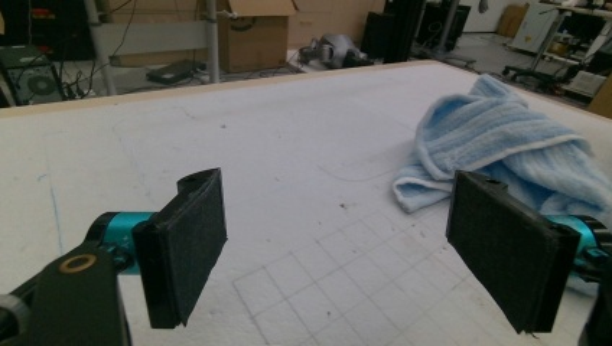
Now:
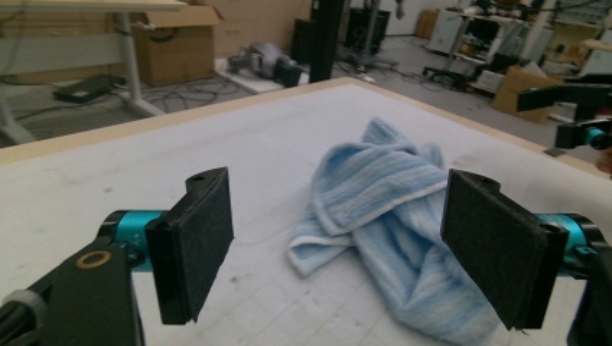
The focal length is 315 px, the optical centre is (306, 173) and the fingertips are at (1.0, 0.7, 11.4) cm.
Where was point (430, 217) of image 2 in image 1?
[549, 168]
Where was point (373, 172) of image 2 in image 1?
[484, 121]
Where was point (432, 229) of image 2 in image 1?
[554, 178]
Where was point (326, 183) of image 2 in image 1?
[430, 134]
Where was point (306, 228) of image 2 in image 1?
[410, 171]
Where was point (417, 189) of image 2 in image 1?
[535, 140]
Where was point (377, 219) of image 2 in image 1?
[486, 168]
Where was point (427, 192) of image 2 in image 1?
[546, 144]
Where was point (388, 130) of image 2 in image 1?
[499, 87]
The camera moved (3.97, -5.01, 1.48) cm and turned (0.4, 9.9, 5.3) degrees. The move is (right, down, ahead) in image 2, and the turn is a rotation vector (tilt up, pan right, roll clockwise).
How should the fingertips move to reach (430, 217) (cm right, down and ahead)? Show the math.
Same point in image 1: (549, 168)
Lens distortion: small
Without the rotation = (549, 168) rotated by (-0.4, -9.9, -5.3) degrees = (471, 153)
Parallax in y = 153 − 217 = -64 px
Pixels from centre = 153 − 173 = -20 px
Depth = (focal length × move down − pixels from centre × move ahead) ÷ parallax = (315 × (-5.01) − (-20) × 1.48) ÷ (-64) = (-1578.15 − (-29.6)) ÷ (-64) = -1548.55 ÷ (-64) = 24.2 cm
Right of the camera = (x − centre x) × depth ÷ focal length = (430 − 306) × 24.2 ÷ 315 = 9.5 cm
Down from the camera = (y − centre y) × depth ÷ focal length = (217 − 173) × 24.2 ÷ 315 = 3.4 cm
From the fingertips = (right, down, depth) − fingertips = (9.5, 3.4, 24.2) − (1.0, 0.7, 11.4) = (8.5, 2.7, 12.8) cm
Between the fingers? no
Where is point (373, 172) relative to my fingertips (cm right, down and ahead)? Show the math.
Same point in image 1: (484, 121)
Lens distortion: small
Without the rotation = (484, 121) rotated by (-0.4, -9.9, -5.3) degrees = (413, 114)
Parallax in y = 114 − 172 = -58 px
Pixels from centre = 114 − 173 = -59 px
Depth = (focal length × move down − pixels from centre × move ahead) ÷ parallax = (315 × (-5.01) − (-59) × 1.48) ÷ (-58) = (-1578.15 − (-87.32)) ÷ (-58) = -1490.83 ÷ (-58) = 25.7 cm
Right of the camera = (x − centre x) × depth ÷ focal length = (373 − 306) × 25.7 ÷ 315 = 5.5 cm
Down from the camera = (y − centre y) × depth ÷ focal length = (172 − 173) × 25.7 ÷ 315 = -0.1 cm
From the fingertips = (right, down, depth) − fingertips = (5.5, -0.1, 25.7) − (1.0, 0.7, 11.4) = (4.5, -0.8, 14.3) cm
Between the fingers? no
